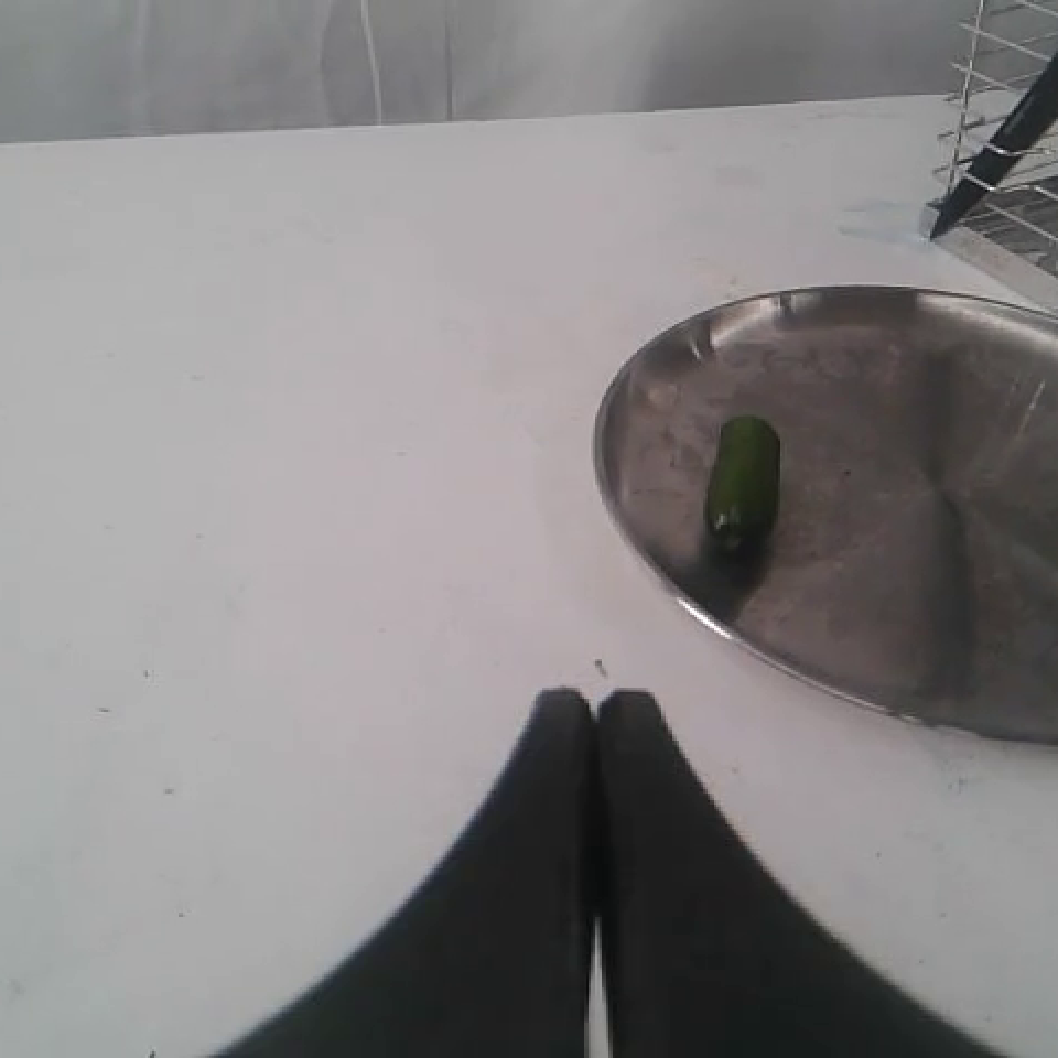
In the real world, how wide is the small dark green vegetable (mm)? Just the number.
23

How far does the camera sit from the round steel plate (mm)? Just the number.
370

What distance separates the small dark green vegetable from the camera (mm)? Just the number.
365

